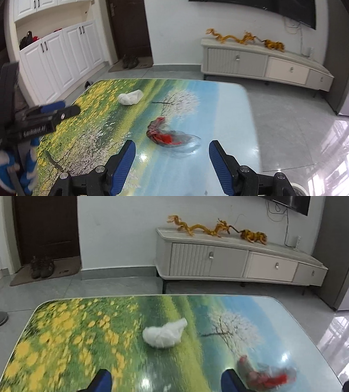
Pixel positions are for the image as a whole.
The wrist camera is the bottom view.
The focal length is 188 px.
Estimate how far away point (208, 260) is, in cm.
120.8
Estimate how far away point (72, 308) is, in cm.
34.3
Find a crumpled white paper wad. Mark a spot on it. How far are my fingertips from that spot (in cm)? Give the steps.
Where the fingertips would meet: pixel (166, 370), depth ≈ 13.1 cm
Crumpled white paper wad: pixel (165, 334), depth ≈ 26.5 cm
Ahead = object depth - fingertip depth = 26.5 - 13.1 = 13.4 cm
Right of the fingertips ≈ -0.2 cm
Down from the fingertips ≈ -1.7 cm
Total distance = √(ahead² + right² + down²) = √(13.4² + (-0.2)² + (-1.7)²) = 13.5 cm
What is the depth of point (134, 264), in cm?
145.1
